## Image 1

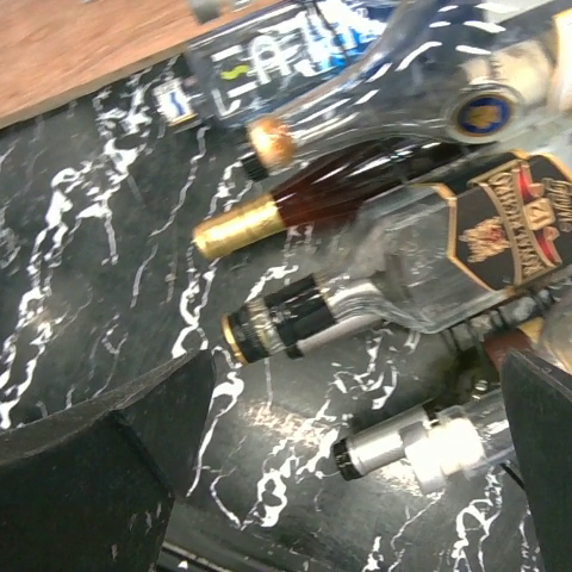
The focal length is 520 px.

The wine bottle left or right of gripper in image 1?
right
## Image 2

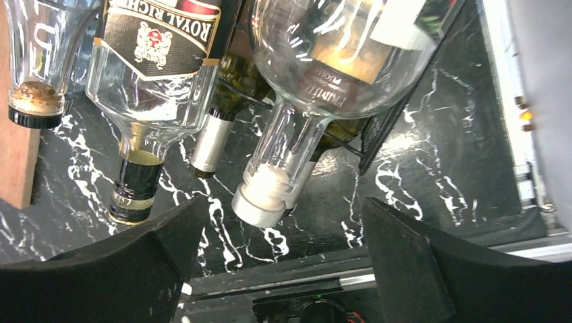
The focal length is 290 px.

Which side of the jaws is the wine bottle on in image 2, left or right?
left
